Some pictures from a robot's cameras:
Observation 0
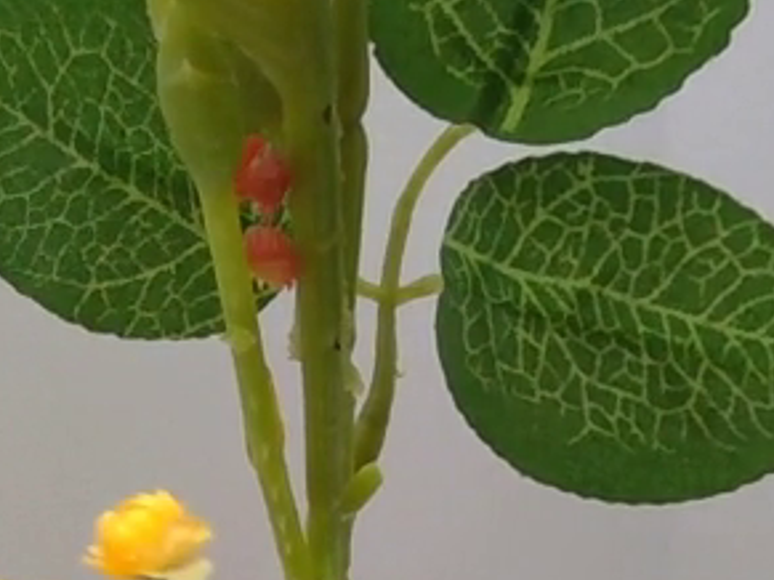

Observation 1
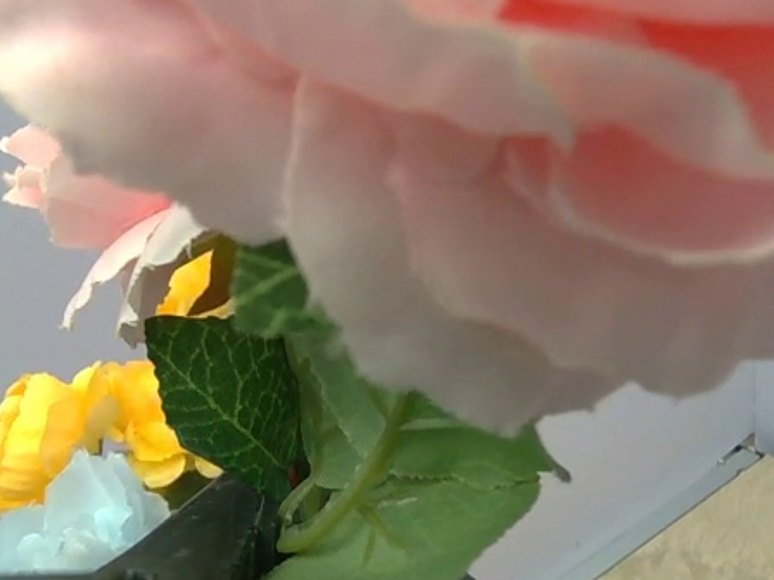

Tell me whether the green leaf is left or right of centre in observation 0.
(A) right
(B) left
A
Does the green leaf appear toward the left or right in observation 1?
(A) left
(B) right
A
